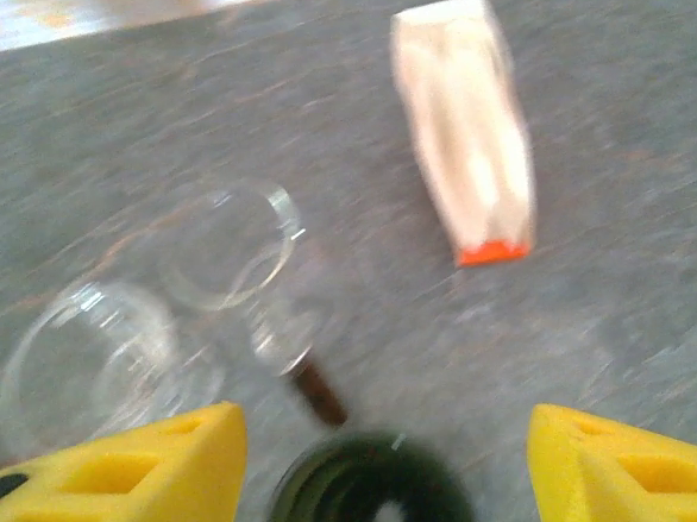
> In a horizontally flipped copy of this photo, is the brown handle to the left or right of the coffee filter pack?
right
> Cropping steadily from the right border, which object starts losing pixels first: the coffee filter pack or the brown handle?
the coffee filter pack
